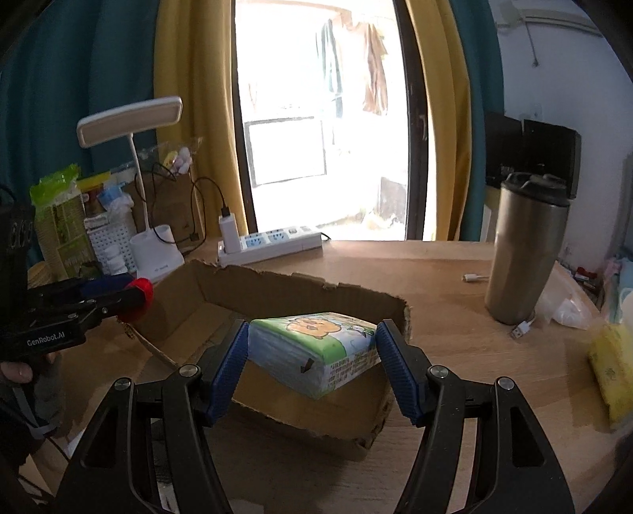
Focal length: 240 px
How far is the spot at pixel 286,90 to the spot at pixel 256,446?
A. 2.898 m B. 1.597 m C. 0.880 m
B.

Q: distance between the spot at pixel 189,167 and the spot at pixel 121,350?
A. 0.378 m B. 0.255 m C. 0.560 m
A.

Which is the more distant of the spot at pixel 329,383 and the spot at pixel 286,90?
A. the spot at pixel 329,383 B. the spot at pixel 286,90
B.

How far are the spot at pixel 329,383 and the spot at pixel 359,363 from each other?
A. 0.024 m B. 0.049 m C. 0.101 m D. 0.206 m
A.

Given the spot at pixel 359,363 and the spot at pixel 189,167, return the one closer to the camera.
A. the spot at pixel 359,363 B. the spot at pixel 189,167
A.

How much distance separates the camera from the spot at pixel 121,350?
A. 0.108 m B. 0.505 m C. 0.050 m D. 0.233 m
D.

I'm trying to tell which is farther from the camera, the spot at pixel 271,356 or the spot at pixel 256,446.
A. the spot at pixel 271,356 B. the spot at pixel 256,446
B.

